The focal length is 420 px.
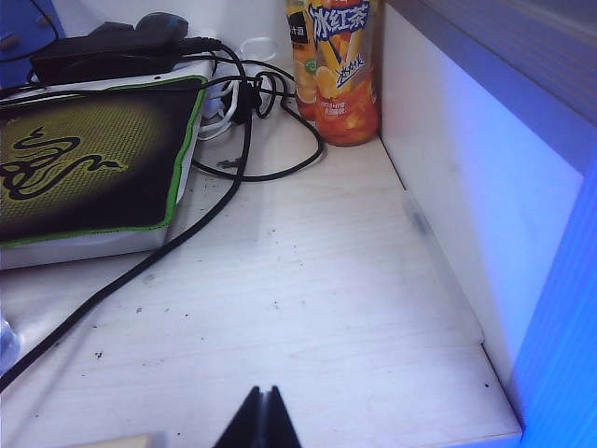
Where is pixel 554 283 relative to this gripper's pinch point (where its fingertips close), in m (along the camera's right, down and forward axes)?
(0.107, -0.013, 0.072)

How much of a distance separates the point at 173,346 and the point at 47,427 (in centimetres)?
7.6

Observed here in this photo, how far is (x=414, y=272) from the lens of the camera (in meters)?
0.29

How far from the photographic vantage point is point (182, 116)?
380 millimetres

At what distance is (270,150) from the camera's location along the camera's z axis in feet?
1.47

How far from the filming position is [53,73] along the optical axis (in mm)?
484

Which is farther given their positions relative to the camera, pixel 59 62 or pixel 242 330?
pixel 59 62

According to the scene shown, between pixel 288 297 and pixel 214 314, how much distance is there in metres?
0.05

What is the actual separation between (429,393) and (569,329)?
0.09m

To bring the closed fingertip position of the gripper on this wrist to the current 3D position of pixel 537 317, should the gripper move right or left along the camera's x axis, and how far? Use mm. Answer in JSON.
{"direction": "right", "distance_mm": 109}

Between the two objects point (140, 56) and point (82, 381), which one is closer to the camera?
point (82, 381)

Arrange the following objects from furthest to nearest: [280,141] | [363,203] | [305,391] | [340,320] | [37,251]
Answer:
[280,141] > [363,203] > [37,251] > [340,320] > [305,391]

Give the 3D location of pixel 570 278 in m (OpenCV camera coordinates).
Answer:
(0.098, 0.021, 0.157)

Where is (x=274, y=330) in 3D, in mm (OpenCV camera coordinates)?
(-18, 68, 267)

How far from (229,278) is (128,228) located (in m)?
0.08

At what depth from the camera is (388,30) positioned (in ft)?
1.20

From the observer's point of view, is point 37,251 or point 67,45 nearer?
point 37,251

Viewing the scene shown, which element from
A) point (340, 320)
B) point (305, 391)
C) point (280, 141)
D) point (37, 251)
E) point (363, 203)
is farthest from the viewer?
point (280, 141)

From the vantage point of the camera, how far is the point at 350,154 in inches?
16.85

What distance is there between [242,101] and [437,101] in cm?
27.5

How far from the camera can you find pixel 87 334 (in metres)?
0.28

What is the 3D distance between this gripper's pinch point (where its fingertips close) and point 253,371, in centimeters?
16.0

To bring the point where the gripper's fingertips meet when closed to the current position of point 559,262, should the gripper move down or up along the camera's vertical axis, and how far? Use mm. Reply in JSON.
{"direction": "up", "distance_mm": 22}

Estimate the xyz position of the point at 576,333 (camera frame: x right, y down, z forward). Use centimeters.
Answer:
(10.1, 4.1, 15.7)

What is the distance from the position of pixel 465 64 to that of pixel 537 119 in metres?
0.07

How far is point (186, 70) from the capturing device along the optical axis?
46.9 cm

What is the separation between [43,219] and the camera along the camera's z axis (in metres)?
0.28
